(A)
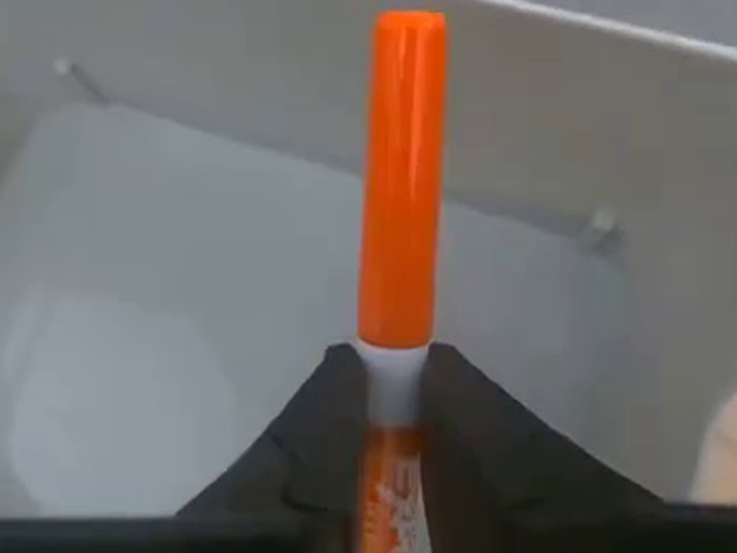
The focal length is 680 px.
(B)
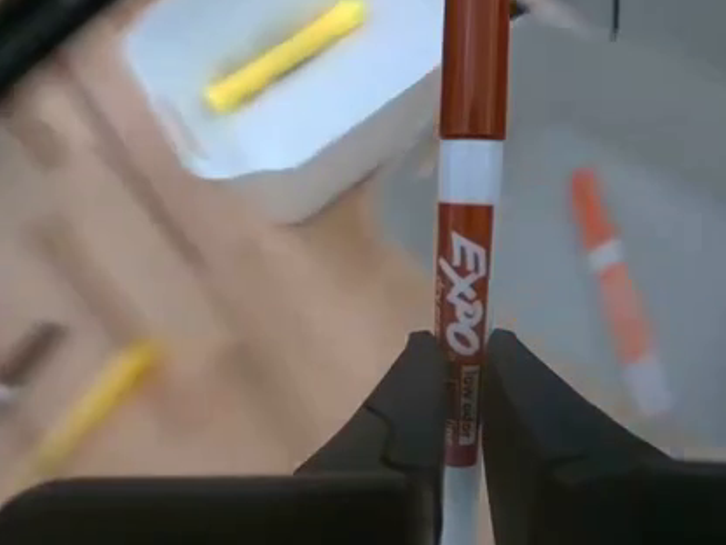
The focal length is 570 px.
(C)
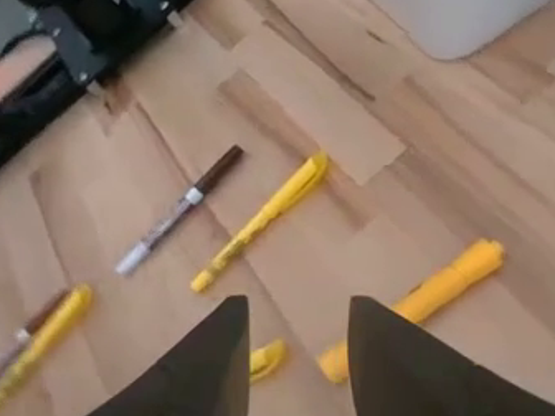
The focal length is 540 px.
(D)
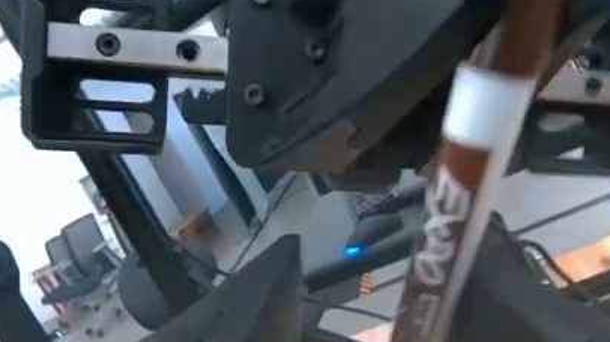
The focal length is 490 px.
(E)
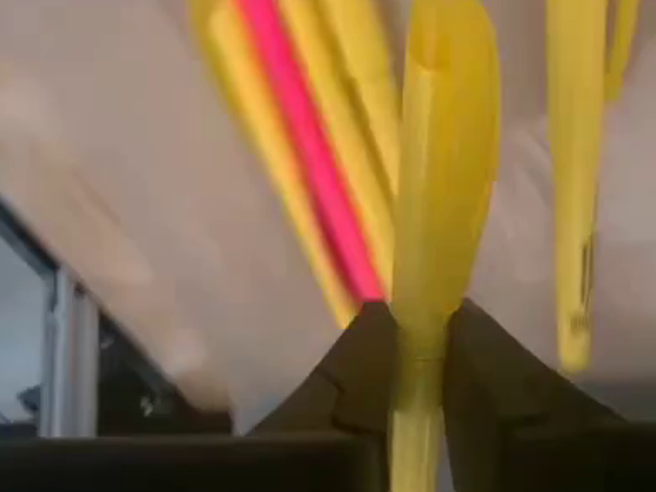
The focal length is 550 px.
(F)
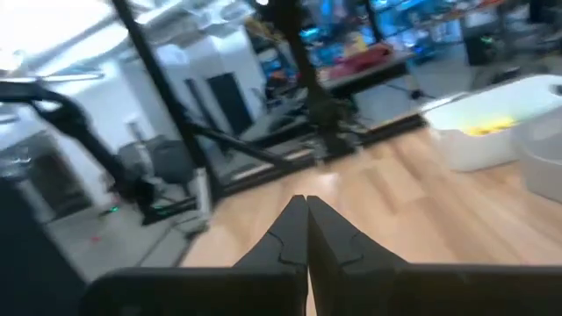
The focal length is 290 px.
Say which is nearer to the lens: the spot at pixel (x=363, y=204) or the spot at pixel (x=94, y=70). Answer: the spot at pixel (x=363, y=204)
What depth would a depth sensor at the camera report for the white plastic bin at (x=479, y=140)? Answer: 421 mm
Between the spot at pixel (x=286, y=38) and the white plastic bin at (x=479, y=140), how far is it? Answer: 426 mm
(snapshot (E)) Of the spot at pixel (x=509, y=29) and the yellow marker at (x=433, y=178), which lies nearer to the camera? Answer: the yellow marker at (x=433, y=178)
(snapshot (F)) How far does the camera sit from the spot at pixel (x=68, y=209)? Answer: 4613 mm
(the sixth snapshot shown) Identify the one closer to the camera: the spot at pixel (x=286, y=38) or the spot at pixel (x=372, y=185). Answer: the spot at pixel (x=372, y=185)
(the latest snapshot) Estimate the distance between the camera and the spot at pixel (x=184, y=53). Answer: 5160 mm
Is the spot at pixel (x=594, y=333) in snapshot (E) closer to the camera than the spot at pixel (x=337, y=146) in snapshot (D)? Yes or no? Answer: no
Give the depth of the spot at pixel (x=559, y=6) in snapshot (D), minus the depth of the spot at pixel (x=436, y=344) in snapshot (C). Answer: -21 mm
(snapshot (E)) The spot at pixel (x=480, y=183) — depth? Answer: 86 mm
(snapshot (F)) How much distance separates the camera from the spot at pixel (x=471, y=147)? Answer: 428 mm
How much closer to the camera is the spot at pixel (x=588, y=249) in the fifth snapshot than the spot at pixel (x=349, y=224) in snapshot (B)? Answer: 212 mm
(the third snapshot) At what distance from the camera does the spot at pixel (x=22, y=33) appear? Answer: 662 mm
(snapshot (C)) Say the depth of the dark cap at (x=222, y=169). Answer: 420 mm
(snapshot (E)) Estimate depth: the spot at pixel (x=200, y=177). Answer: 199 mm
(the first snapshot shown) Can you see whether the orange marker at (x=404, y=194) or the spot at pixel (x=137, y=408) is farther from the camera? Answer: the spot at pixel (x=137, y=408)
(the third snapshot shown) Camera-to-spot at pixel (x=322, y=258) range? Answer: 353 mm
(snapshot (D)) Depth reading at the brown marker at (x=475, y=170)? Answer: 74 mm
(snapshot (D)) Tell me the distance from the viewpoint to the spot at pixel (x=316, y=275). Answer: 964 mm
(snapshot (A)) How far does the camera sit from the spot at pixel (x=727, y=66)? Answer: 95 mm
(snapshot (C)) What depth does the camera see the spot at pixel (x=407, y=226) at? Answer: 341 mm
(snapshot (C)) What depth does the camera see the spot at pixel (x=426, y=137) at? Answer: 365 mm
